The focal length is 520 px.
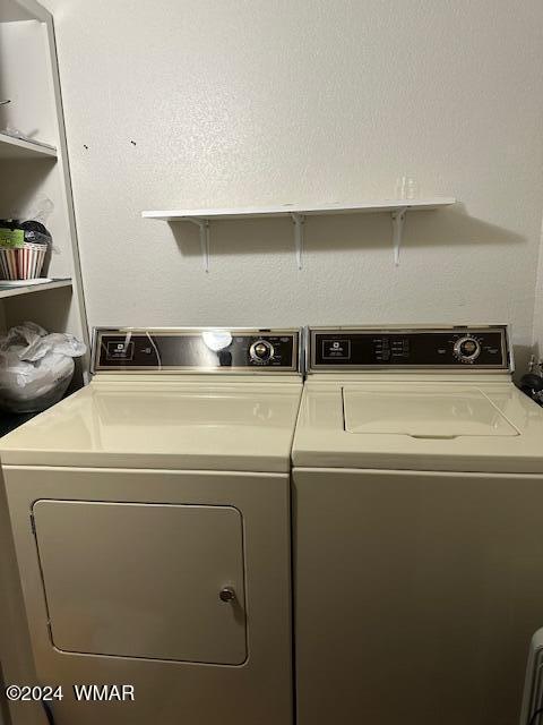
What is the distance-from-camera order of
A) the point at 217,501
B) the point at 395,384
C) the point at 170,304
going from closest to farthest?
the point at 217,501 → the point at 395,384 → the point at 170,304

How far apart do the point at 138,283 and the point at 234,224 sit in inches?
16.6

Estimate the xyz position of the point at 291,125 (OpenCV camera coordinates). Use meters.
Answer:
(0.07, -0.80, 1.75)

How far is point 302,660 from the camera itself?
1.27 m

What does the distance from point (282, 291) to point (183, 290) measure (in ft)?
1.21

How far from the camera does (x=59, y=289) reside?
6.40 ft

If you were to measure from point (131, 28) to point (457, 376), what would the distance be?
1.58 m

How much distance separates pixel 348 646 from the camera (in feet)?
4.09

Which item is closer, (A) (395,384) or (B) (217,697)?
(B) (217,697)

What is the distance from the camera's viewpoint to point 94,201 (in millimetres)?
1892

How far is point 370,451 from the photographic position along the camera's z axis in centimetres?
114

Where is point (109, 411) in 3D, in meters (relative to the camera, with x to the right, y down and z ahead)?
(-0.46, 0.14, 1.48)

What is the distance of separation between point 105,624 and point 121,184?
142 cm

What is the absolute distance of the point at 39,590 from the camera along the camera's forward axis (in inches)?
51.0

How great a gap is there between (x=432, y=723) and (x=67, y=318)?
172 centimetres

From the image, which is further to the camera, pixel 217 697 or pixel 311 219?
pixel 311 219

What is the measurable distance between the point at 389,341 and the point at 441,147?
65cm

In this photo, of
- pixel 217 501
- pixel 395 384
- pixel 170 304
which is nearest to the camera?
pixel 217 501

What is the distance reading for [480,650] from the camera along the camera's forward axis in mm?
1206

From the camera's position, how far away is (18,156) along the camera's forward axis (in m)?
1.84

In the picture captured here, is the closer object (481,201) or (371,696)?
(371,696)

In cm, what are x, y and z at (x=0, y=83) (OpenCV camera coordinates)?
(-95, -98, 183)

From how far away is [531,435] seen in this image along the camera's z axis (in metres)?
1.20
